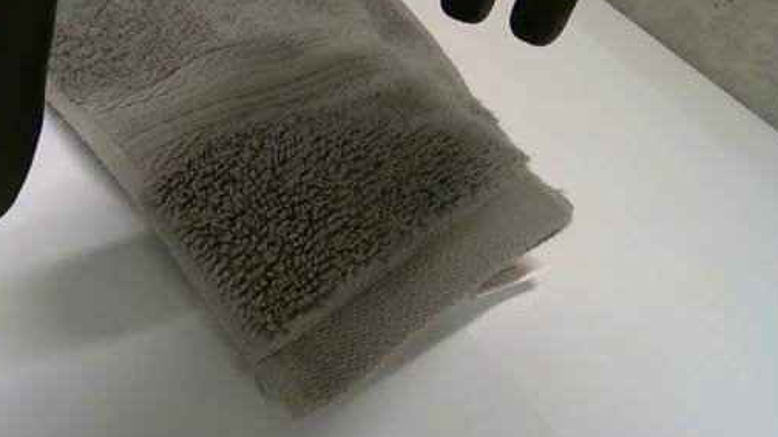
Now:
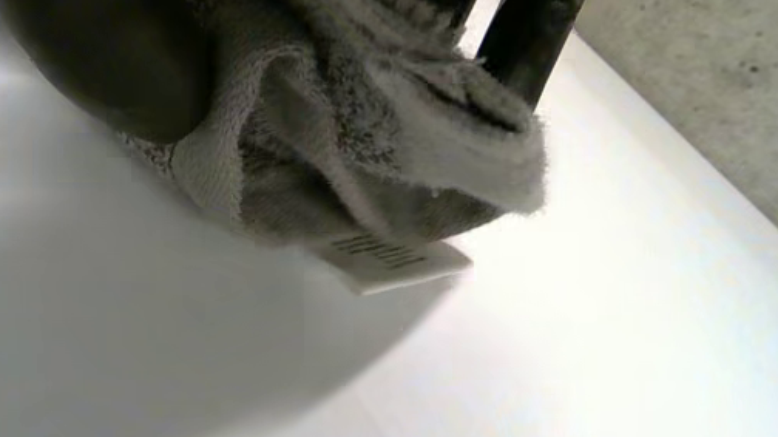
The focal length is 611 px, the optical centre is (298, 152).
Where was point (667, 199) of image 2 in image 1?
[753, 192]
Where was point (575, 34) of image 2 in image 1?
[649, 37]
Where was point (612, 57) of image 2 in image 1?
[689, 55]
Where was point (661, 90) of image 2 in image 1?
[743, 82]
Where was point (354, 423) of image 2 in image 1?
[496, 386]
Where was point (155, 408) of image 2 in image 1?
[365, 376]
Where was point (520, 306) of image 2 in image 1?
[614, 297]
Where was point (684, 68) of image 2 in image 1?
[765, 59]
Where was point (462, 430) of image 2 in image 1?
[575, 391]
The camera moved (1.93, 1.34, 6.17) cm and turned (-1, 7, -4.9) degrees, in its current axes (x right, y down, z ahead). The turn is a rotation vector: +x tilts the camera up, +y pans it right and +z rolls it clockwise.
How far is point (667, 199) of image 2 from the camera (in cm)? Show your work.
Match in image 1: (753, 192)
Lens distortion: small
Without the rotation = (753, 192) rotated by (1, -7, 4.9) degrees = (642, 211)
Shift in x = 642 − 667 = -25 px
Pixels from centre = 642 − 298 = 344 px
Depth = (focal length × move right − pixels from centre × move ahead) / shift = (611 × 1.93 − 344 × 6.17) / (-25) = (1179.23 − 2122.48) / (-25) = -943.25 / (-25) = 37.7 cm
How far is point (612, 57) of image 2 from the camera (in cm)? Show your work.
Match in image 1: (689, 55)
Lens distortion: small
Without the rotation = (689, 55) rotated by (1, -7, 4.9) degrees = (598, 79)
Shift in y = 79 − 57 = 22 px
Pixels from centre = 79 − 152 = -73 px
Depth = (focal length × move down − pixels from centre × move ahead) / shift = (611 × 1.34 − (-73) × 6.17) / 22 = (818.74 − (-450.41)) / 22 = 1269.15 / 22 = 57.7 cm
